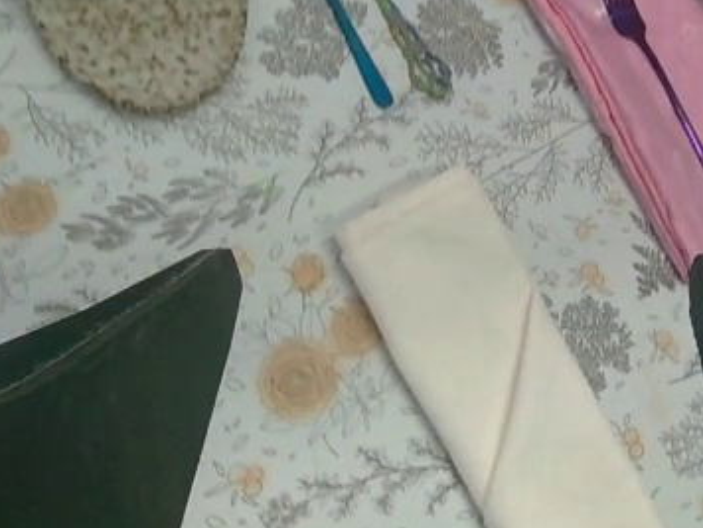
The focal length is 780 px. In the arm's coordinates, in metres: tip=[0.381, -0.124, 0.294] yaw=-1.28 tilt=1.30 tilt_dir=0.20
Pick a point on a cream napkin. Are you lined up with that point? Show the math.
Cream napkin: at (486, 362)
Spot straight below the gripper: (305, 418)
Gap right in the picture: about 0.090 m
Gap up in the picture: about 0.030 m
Picture right, in the arm's axes = (cos(yaw), sin(yaw)) = (cos(-1.28), sin(-1.28)) = (0.287, -0.958)
Picture up, in the arm's axes = (-sin(yaw), cos(yaw)) = (0.958, 0.287)
Move = gap right * picture right + gap up * picture up = 0.090 * (0.287, -0.958) + 0.030 * (0.958, 0.287) = (0.055, -0.078) m
New position = tip + move = (0.381, -0.124) + (0.055, -0.078) = (0.436, -0.202) m
Distance to move = sqrt(0.055^2 + (-0.078)^2) = 0.095 m
Lined up (within 0.02 m)? 0.095 >= 0.02, so no
